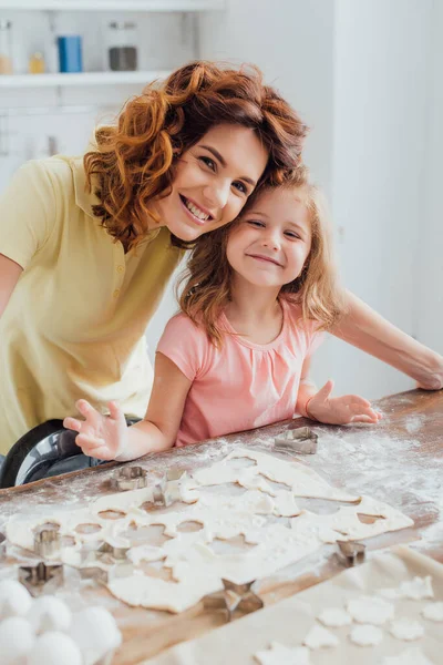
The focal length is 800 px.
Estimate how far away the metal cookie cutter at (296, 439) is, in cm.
129.1
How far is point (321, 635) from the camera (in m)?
0.793
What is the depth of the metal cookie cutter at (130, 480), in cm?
113.7
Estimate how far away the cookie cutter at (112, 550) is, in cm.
94.8
